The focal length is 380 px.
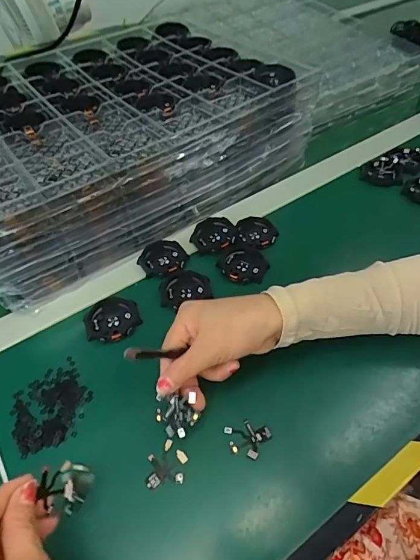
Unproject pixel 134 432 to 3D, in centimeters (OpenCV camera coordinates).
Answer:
(-6.4, 12.9, 32.5)

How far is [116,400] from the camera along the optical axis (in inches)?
13.47

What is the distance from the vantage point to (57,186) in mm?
366

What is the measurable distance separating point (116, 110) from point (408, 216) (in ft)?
1.336

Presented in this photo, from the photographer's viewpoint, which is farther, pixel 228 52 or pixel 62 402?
pixel 228 52

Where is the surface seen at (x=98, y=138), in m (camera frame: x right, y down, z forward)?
(-0.118, -0.151, 0.411)

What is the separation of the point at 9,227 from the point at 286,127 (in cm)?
33.5

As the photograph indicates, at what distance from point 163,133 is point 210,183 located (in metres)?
0.079

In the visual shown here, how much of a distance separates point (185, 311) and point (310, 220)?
30.2 cm

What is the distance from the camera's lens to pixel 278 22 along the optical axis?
2.263 ft

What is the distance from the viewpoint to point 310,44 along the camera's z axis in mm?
655

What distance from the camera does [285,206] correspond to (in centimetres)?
52.3

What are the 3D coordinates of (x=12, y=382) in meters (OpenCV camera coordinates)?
(-0.184, 0.095, 0.358)

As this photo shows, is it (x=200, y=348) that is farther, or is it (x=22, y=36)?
(x=22, y=36)

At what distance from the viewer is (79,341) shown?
0.381m

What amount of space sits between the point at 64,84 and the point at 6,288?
292 mm

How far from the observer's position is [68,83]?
0.504 m

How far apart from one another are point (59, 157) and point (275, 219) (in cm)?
29.2

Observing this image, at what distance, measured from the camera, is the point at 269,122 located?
1.503 ft

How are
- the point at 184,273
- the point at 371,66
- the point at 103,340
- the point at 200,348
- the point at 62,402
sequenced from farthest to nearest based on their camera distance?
the point at 371,66 → the point at 184,273 → the point at 103,340 → the point at 62,402 → the point at 200,348

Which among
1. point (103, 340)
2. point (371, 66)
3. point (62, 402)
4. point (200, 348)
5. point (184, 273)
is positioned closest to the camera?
point (200, 348)

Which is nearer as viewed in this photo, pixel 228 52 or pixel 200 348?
pixel 200 348

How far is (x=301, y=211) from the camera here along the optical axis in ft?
1.746
